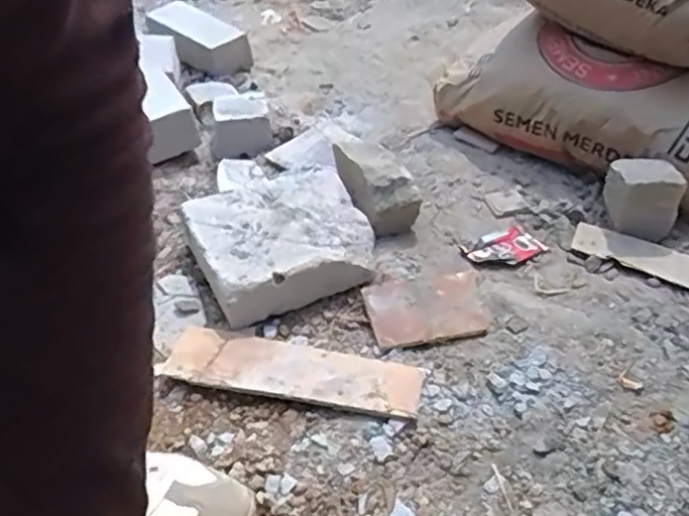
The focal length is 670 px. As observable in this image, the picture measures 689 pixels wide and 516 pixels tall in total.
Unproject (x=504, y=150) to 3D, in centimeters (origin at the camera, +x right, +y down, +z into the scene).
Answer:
(27.6, -18.5, 113.7)

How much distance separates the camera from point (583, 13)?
1022 mm

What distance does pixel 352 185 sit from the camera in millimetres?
973

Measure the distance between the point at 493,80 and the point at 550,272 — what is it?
1.253ft

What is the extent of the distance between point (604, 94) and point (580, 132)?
70 millimetres

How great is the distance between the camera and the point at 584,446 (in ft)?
2.274

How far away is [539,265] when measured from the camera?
0.917 meters

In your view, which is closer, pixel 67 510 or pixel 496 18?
pixel 67 510

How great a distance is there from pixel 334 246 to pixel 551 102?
0.445 metres

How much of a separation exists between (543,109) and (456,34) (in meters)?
0.587

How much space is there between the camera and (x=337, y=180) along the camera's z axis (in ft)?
3.222

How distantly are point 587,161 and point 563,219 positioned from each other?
0.111 m

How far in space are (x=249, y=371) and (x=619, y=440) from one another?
1.352ft

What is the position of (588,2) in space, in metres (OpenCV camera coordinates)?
(0.373, -0.391, 1.004)

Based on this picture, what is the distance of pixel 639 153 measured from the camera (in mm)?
959

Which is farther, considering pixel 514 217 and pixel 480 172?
pixel 480 172

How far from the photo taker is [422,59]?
1452 mm

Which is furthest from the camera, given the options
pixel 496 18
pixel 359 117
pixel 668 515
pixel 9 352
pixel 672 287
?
pixel 496 18

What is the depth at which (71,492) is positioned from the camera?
295 mm

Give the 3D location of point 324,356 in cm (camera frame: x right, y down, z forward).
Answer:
(-2.3, 11.6, 79.2)

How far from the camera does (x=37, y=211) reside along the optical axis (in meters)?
0.239

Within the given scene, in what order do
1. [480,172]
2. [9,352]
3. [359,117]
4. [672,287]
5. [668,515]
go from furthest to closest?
1. [359,117]
2. [480,172]
3. [672,287]
4. [668,515]
5. [9,352]

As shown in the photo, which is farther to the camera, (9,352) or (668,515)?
(668,515)
